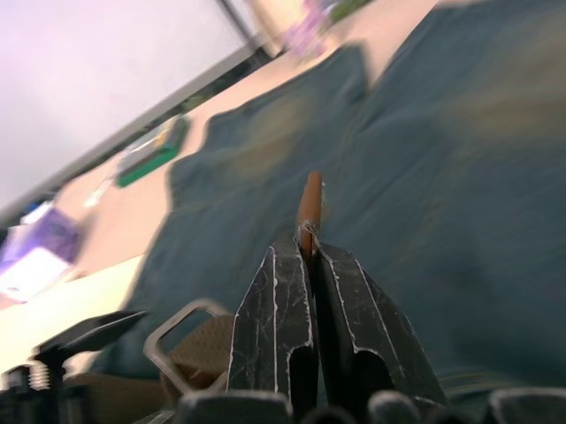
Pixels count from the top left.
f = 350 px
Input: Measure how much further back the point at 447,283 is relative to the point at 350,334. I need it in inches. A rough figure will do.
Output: Estimated 5 in.
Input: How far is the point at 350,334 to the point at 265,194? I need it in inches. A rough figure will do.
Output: 11 in or so.
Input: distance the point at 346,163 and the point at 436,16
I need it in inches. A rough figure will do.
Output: It comes to 8 in.
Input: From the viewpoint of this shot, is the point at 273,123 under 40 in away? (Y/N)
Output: Y
